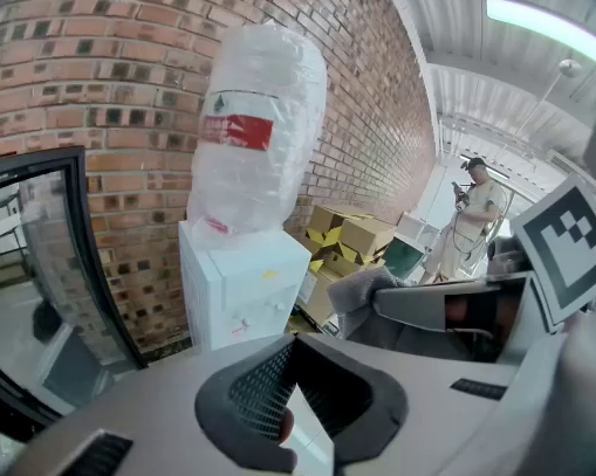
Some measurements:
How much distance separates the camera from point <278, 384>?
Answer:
~0.079 m.
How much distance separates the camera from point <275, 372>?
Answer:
~0.077 m.
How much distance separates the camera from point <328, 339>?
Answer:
~0.087 m.
